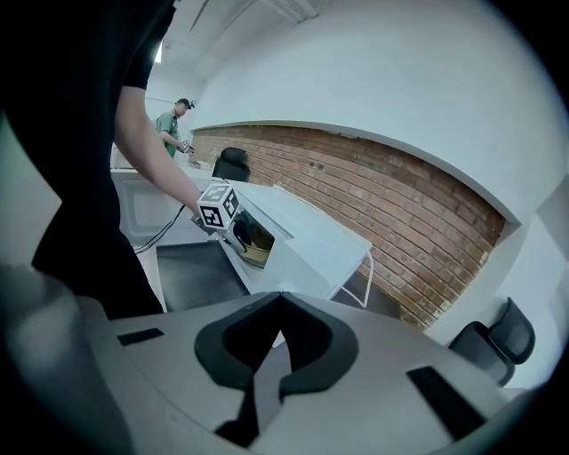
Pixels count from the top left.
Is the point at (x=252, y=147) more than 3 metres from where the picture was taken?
no
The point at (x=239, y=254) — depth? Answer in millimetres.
444 millimetres
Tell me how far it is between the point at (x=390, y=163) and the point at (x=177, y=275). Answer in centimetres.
100.2 centimetres
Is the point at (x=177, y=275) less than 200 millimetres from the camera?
no
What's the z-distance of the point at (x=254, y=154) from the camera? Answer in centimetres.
122.1 centimetres
